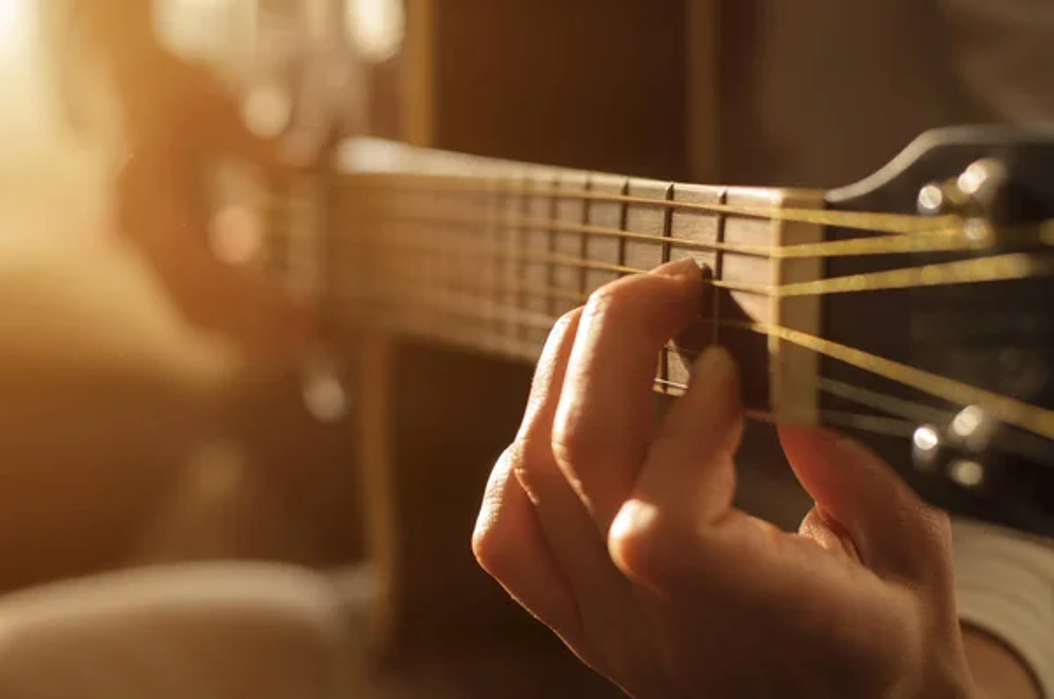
what is distance of the guitar neck to the camera
(Unit: cm) No need to be exact. Number only.
54

